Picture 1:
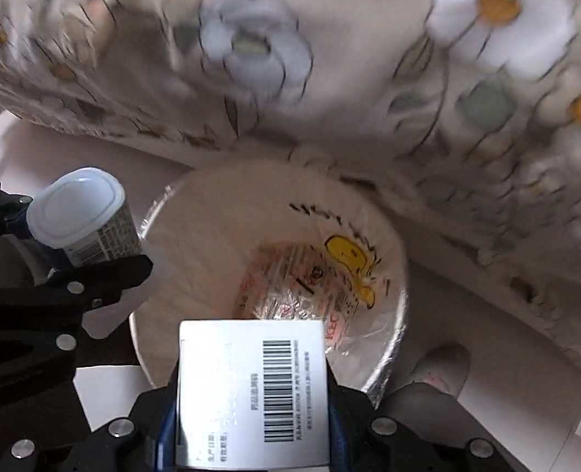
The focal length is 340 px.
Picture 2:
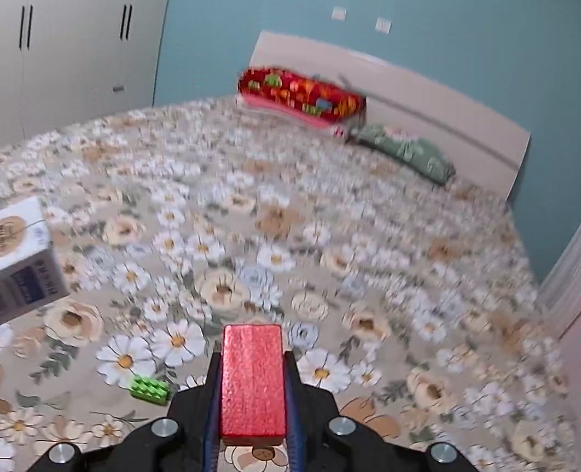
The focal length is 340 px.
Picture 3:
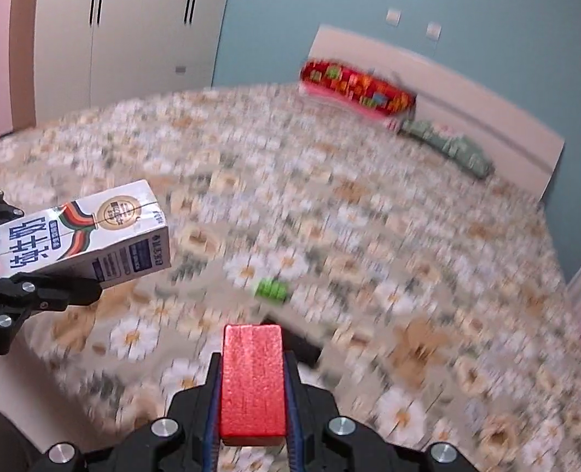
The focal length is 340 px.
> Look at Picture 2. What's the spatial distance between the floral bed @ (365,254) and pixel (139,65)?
~94.2 in
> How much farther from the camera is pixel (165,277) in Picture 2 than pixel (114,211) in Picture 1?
15.1 in
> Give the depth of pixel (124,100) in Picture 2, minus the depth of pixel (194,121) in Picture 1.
80.0 in
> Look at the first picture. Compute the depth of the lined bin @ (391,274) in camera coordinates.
~11.0 in
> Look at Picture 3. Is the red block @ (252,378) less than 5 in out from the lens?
Yes
